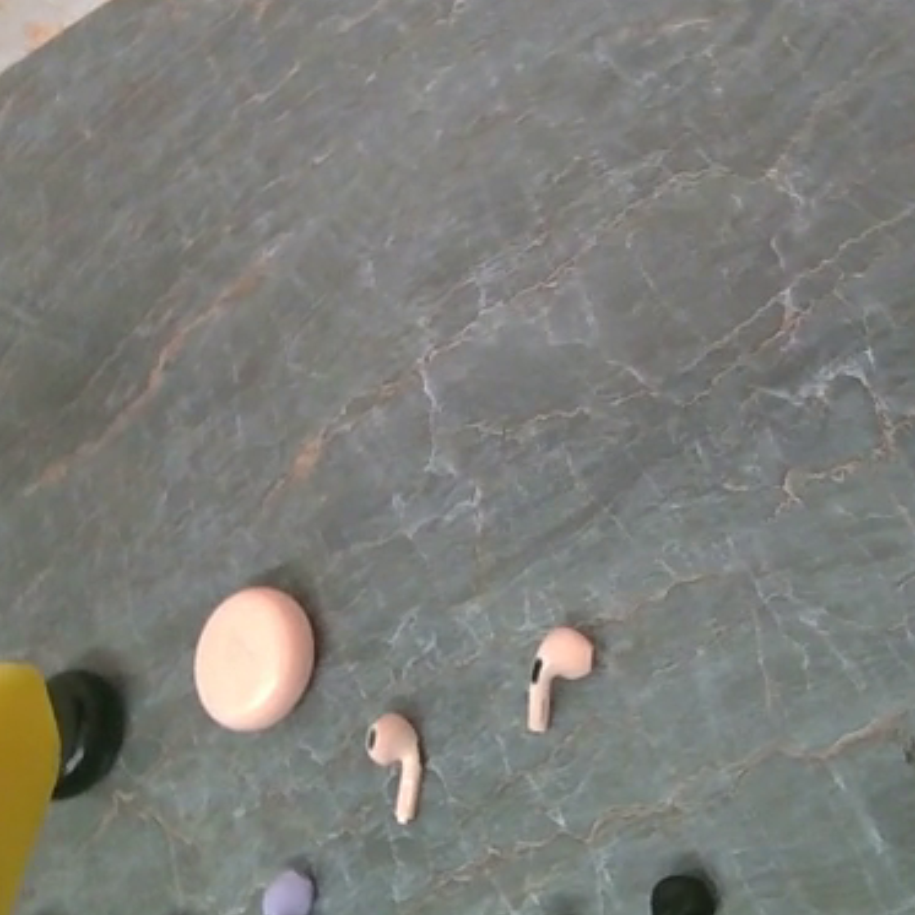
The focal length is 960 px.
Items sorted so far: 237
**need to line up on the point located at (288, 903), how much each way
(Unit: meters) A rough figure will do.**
0.08 meters left, 0.22 meters down.

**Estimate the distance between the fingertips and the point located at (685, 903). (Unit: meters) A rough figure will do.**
0.19 meters.

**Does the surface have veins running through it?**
Yes, it does.

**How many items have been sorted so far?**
So far, 237 items have been sorted.

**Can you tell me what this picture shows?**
A pair of pale pink earbuds and a rounded pink object lie on a grey-green veined stone-look surface, with parts of yellow, black and lavender objects at the edges.

